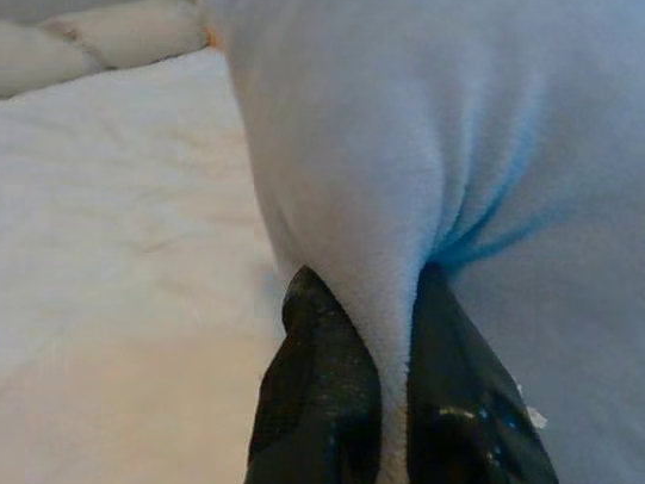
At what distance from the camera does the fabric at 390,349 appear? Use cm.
6 centimetres, roughly.
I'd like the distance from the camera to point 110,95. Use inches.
About 36 inches from the camera.
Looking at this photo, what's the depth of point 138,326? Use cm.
I'd estimate 43 centimetres.
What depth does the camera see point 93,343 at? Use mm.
416 millimetres or so.
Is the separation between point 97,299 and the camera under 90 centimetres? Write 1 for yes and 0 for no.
1
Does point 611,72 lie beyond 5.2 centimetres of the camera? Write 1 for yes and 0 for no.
1
